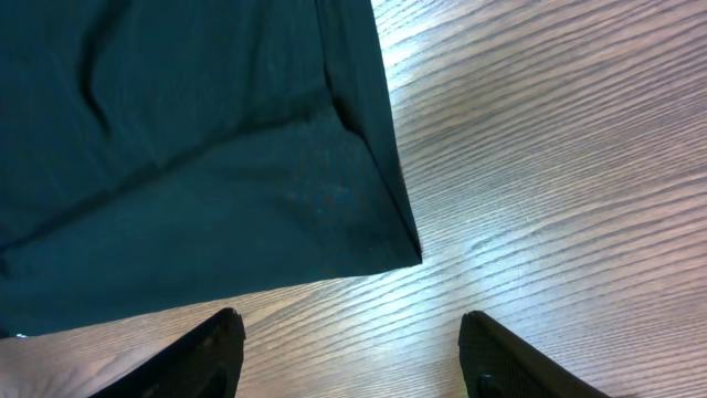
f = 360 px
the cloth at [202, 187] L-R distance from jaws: Left 12.7 centimetres.
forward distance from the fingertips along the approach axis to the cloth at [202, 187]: 20.7 centimetres.
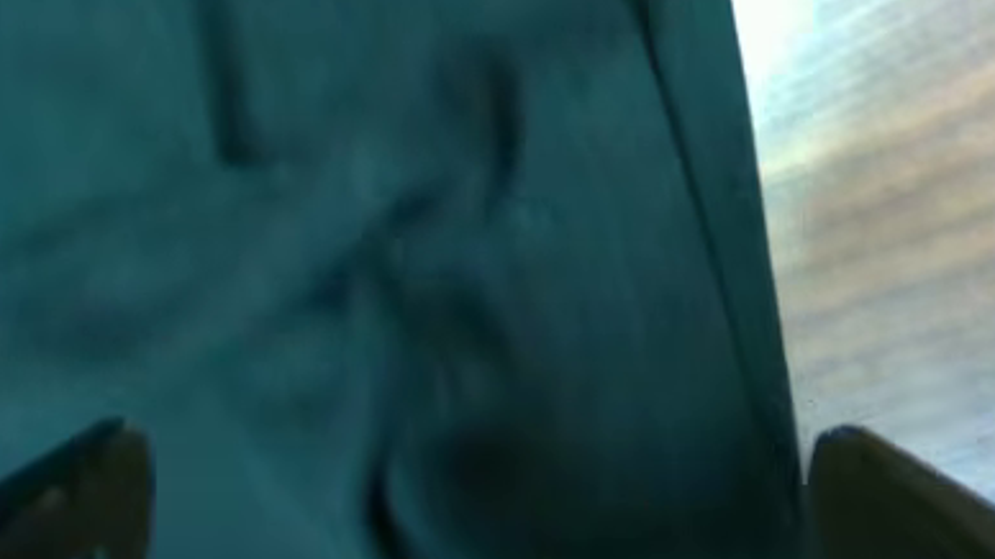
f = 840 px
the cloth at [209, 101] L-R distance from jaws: Left 6.2 centimetres.
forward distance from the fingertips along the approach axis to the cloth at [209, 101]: 10.8 centimetres.
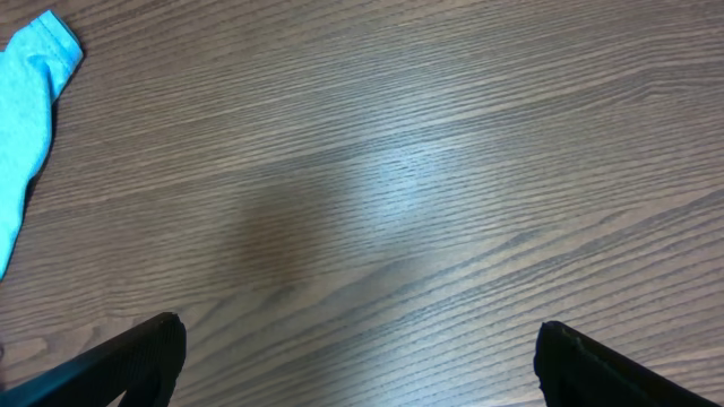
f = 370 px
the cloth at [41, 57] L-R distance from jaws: Left 22.2 centimetres.
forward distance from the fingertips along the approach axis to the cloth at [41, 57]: 19.9 centimetres.
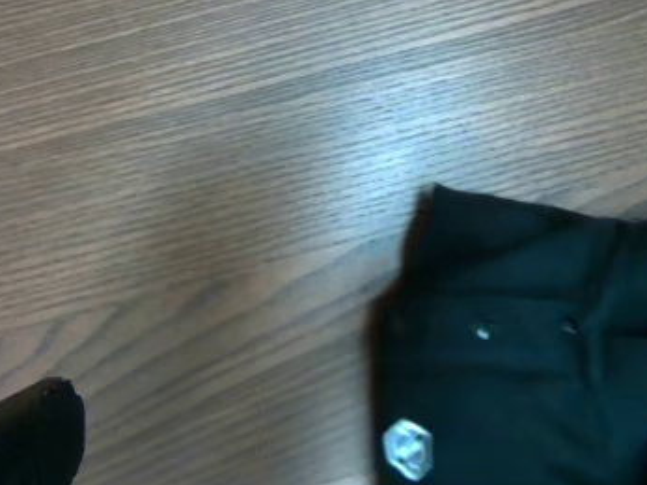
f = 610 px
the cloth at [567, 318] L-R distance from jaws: Right 9.3 centimetres.
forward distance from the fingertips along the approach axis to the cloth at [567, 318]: 16.8 centimetres.
